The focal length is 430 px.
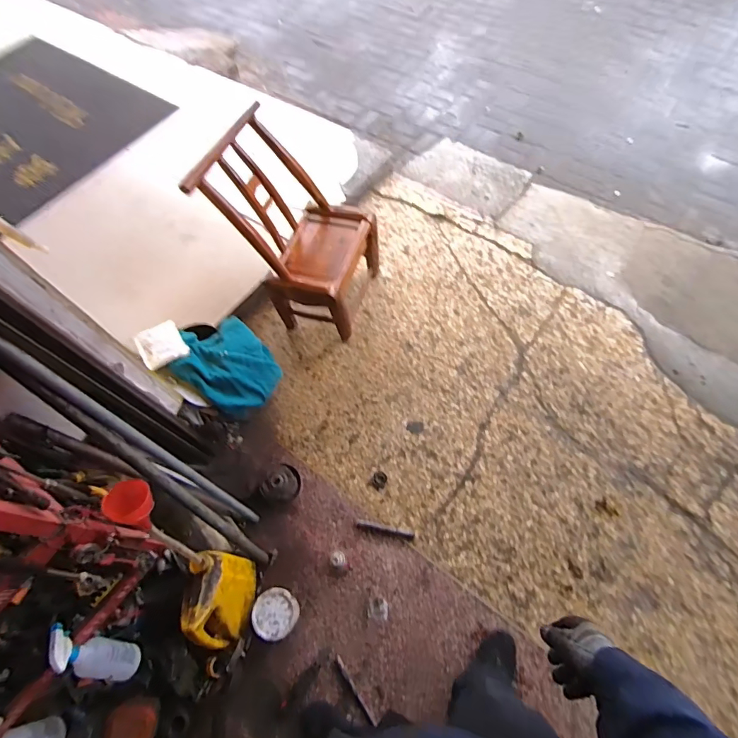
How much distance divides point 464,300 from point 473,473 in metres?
0.74

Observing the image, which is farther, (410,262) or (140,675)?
(410,262)

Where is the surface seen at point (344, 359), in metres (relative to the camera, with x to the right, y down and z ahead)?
(-0.097, -0.038, 1.705)

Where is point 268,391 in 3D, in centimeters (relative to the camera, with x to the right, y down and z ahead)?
(-33.0, 7.5, 140.9)

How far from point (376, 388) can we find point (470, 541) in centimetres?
62.5

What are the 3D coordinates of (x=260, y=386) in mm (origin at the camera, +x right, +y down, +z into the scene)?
(-353, 56, 1401)

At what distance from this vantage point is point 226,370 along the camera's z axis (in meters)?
1.40

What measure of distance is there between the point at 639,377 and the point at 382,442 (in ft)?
3.38

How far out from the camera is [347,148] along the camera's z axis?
7.170 feet

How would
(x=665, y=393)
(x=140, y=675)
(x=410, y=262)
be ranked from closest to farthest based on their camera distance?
1. (x=140, y=675)
2. (x=665, y=393)
3. (x=410, y=262)

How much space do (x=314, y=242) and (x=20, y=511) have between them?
1324mm

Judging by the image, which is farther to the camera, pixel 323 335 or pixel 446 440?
pixel 323 335

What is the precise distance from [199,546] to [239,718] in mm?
476

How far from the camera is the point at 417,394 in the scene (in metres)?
1.63

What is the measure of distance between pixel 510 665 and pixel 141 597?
104.8 cm

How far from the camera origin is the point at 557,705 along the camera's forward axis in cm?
119.7

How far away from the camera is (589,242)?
2.03m

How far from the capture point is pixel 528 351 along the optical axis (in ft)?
5.64

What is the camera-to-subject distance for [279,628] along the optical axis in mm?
1207

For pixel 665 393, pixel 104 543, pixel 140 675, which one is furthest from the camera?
pixel 665 393

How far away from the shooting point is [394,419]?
1.59 meters

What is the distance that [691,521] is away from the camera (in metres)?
1.43
